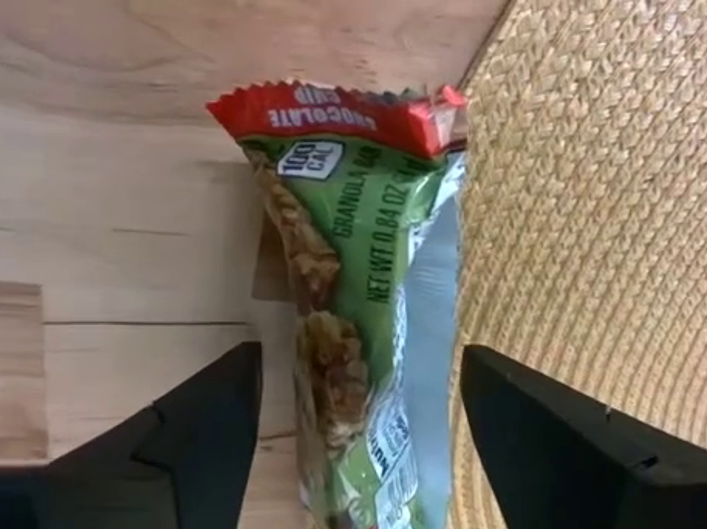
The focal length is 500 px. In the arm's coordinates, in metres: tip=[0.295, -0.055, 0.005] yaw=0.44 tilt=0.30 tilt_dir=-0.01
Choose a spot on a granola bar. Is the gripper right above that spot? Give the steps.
Granola bar: pixel (353, 263)
Where the gripper would land: (372, 370)
Offset right in the image ≈ -0.012 m
Offset up in the image ≈ 0.038 m
Image right, in the arm's axes = (cos(yaw), sin(yaw)) = (cos(0.44), sin(0.44)) = (0.905, 0.426)
Image up, in the arm's axes = (-sin(yaw), cos(yaw)) = (-0.426, 0.905)
Move = offset right · image right + offset up · image up = -0.012 · (0.905, 0.426) + 0.038 · (-0.426, 0.905) = (-0.027, 0.029) m
Goal = tip + move = (0.295, -0.055) + (-0.027, 0.029) = (0.268, -0.026) m
Length of the move = √((-0.027)² + 0.029²) = 0.040 m
Lined up (within 0.02 m)? 0.040 ≥ 0.02, so no
